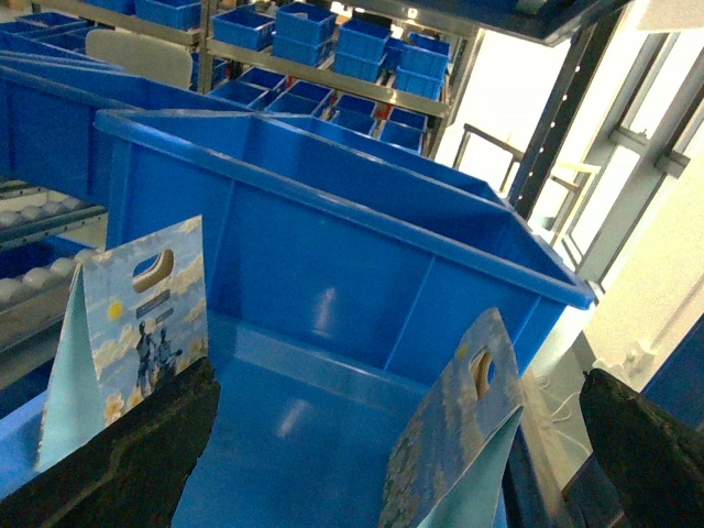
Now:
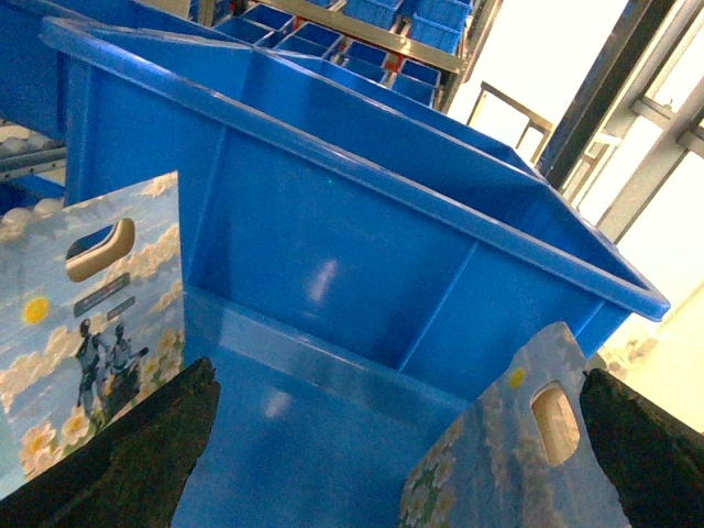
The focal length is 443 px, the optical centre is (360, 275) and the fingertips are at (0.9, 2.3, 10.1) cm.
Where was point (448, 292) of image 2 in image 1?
[416, 300]
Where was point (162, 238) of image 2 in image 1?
[191, 264]
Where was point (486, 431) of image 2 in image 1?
[444, 396]
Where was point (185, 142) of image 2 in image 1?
[202, 195]
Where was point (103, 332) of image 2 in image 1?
[153, 333]
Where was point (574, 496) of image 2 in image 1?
[487, 413]
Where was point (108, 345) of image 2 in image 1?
[155, 343]
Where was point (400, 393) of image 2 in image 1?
[386, 387]
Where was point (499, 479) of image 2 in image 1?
[449, 422]
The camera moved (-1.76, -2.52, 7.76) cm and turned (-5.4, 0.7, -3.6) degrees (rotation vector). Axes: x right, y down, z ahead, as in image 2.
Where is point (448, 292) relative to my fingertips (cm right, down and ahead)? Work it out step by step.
Same point in image 1: (416, 300)
Lens distortion: small
With the camera's turn undone = (416, 300) rotated by (5.4, -0.7, 3.6) degrees = (410, 262)
Parallax in x = 410 - 448 = -38 px
Pixels from centre = 410 - 360 = 50 px
Depth = (focal length × move right - pixels from centre × move ahead) / parallax = (443 × (-1.76) - 50 × 7.76) / (-38) = (-779.68 - 388) / (-38) = -1167.68 / (-38) = 30.7 cm
Right of the camera = (x - centre x) × depth / focal length = (448 - 360) × 30.7 / 443 = 6.1 cm
Down from the camera = (y - centre y) × depth / focal length = (292 - 275) × 30.7 / 443 = 1.2 cm
Offset = (right, down, depth) - fingertips = (6.1, 1.2, 30.7) - (0.9, 2.3, 10.1) = (5.2, -1.1, 20.6) cm
Would closing now pinch that exact spot? no
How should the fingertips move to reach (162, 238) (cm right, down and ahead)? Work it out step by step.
Same point in image 1: (191, 264)
Lens distortion: small
With the camera's turn undone = (191, 264) rotated by (5.4, -0.7, 3.6) degrees = (186, 211)
Parallax in y = 211 - 238 = -27 px
Pixels from centre = 211 - 275 = -64 px
Depth = (focal length × move down - pixels from centre × move ahead) / parallax = (443 × (-2.52) - (-64) × 7.76) / (-27) = (-1116.36 - (-496.64)) / (-27) = -619.72 / (-27) = 23.0 cm
Right of the camera = (x - centre x) × depth / focal length = (162 - 360) × 23.0 / 443 = -10.3 cm
Down from the camera = (y - centre y) × depth / focal length = (238 - 275) × 23.0 / 443 = -1.9 cm
Offset = (right, down, depth) - fingertips = (-10.3, -1.9, 23.0) - (0.9, 2.3, 10.1) = (-11.2, -4.2, 12.9) cm
Would closing now pinch that exact spot? no
